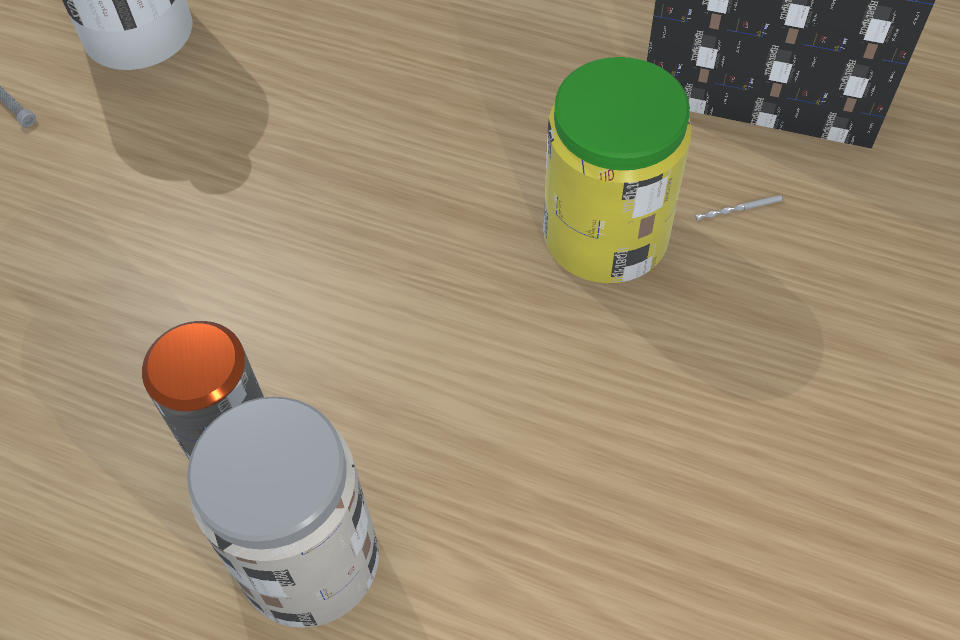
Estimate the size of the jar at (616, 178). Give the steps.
True size ≈ 14.8 cm
Edge pixels: (612, 282), (622, 57)
Size in the image = sqrt((622 - 612)^2 + (282 - 57)^2) = 225 px
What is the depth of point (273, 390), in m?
0.702
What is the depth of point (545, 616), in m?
0.622
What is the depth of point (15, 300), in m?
0.743
